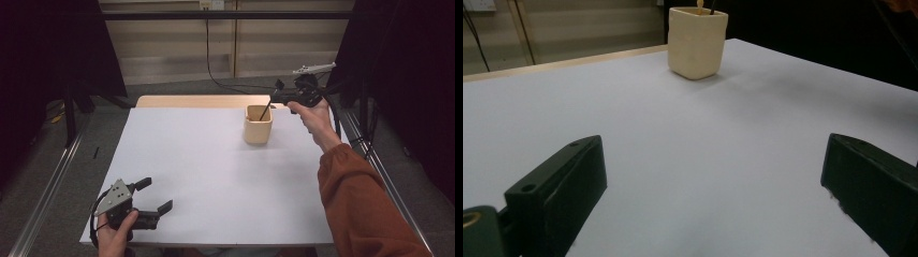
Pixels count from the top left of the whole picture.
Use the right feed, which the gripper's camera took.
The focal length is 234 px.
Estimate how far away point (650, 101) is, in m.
0.343
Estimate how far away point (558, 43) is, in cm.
136.0
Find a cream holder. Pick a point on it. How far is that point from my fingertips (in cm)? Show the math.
Where the fingertips would meet: pixel (710, 144), depth ≈ 11.4 cm
Cream holder: pixel (697, 42), depth ≈ 37.7 cm
Ahead = object depth − fingertip depth = 37.7 − 11.4 = 26.3 cm
Right of the fingertips ≈ 0.1 cm
Down from the fingertips ≈ -14.8 cm
Distance = √(ahead² + right² + down²) = √(26.3² + 0.1² + (-14.8)²) = 30.2 cm
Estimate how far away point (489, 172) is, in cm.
20.6
